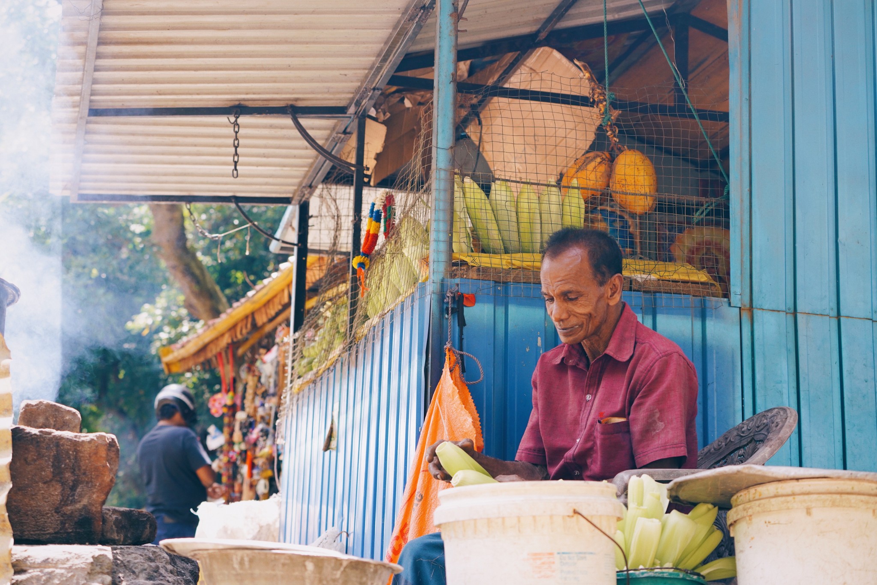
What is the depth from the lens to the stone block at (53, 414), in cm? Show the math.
Edge pixels: (19, 411), (81, 419)
Physical size across the line of sight ~ 25.7 cm
Size in pixels = sqrt((81 - 19)**2 + (419 - 411)**2) = 63 px
Focal length ~ 860 px
Depth = focal length * physical size / size in pixels = 860 * 25.7 / 63 = 350.8 cm
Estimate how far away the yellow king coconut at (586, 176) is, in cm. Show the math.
Edge pixels: (563, 176), (610, 176)
Physical size across the line of sight ~ 27.3 cm
Size in pixels = 610 - 563 = 47 px
Depth = focal length * physical size / size in pixels = 860 * 27.3 / 47 = 499.5 cm
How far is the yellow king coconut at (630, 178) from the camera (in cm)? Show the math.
Edge pixels: (633, 149), (633, 213)
Physical size across the line of sight ~ 35.7 cm
Size in pixels = 213 - 149 = 64 px
Depth = focal length * physical size / size in pixels = 860 * 35.7 / 64 = 479.7 cm
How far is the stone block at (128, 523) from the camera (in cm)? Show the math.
Edge pixels: (101, 525), (156, 525)
Physical size across the line of sight ~ 22.0 cm
Size in pixels = 156 - 101 = 55 px
Depth = focal length * physical size / size in pixels = 860 * 22.0 / 55 = 344.0 cm
